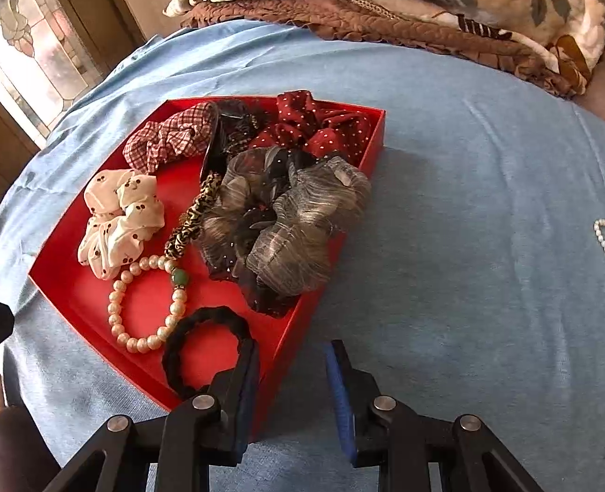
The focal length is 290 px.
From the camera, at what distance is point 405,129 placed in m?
0.233

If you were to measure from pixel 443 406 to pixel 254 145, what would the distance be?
0.202 meters

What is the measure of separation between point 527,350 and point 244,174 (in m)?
0.199

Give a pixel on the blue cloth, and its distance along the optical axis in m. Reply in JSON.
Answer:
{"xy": [461, 174], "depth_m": 0.199}

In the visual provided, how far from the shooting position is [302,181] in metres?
0.133

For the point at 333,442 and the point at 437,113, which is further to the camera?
the point at 437,113

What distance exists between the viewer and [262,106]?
22.0 centimetres

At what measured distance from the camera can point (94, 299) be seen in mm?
180

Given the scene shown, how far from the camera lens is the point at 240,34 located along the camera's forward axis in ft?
1.357

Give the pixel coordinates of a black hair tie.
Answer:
(204, 324)

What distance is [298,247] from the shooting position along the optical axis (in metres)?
0.114

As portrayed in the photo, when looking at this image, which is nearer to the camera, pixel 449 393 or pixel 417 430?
pixel 417 430

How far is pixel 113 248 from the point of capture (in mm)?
164

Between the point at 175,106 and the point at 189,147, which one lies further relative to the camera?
the point at 175,106

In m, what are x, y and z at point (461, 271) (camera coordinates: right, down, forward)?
(0.099, 0.014, 0.158)

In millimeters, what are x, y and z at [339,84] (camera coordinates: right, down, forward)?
(43, -185, 289)

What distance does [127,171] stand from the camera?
7.65 inches

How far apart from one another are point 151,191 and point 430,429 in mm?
217

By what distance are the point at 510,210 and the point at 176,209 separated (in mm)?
259
